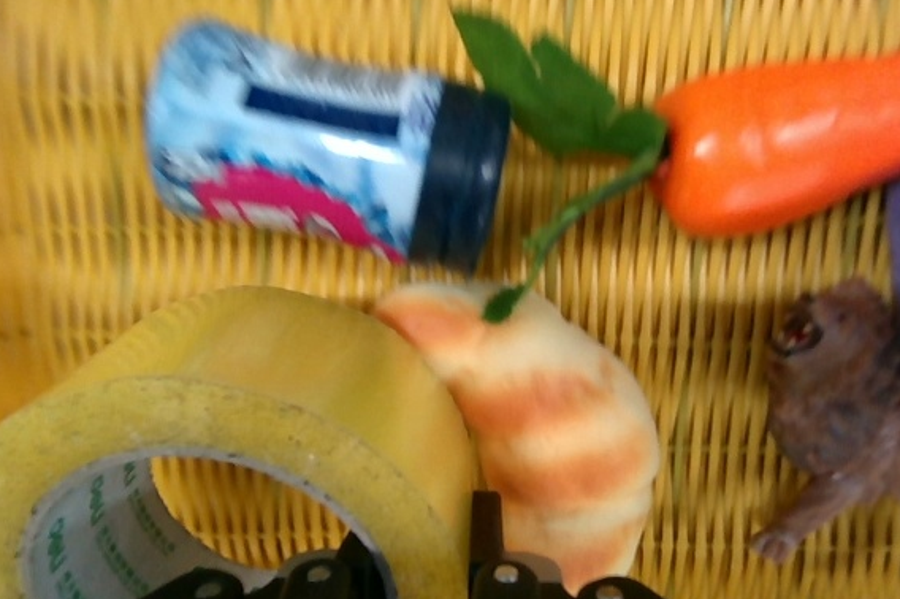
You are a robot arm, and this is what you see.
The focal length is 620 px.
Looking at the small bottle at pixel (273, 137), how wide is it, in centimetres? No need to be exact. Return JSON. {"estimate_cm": 4}
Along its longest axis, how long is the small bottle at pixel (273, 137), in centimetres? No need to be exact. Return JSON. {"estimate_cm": 8}
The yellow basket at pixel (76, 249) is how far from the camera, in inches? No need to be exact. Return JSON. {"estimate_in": 8}
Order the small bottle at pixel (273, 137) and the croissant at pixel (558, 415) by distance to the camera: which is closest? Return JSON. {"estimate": "small bottle"}
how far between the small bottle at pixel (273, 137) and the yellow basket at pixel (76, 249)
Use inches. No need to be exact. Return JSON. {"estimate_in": 4}
